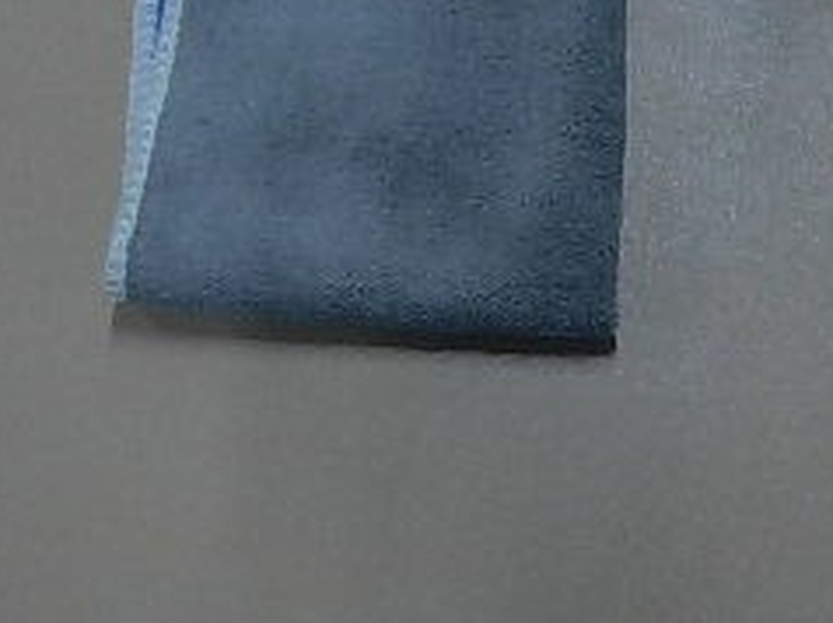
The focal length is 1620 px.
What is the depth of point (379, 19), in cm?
40.6
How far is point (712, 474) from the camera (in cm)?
38.5
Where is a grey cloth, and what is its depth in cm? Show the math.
Pixel: (379, 1)
Edges: (133, 63), (619, 85)
Size in pixels = √((619 - 133)² + (85 - 63)²) = 486 px
Actual size ≈ 12.6 cm
Depth = focal length × actual size / size in pixels = 1620 × 12.6 / 486 = 42.0 cm
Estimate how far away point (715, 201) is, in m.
0.398
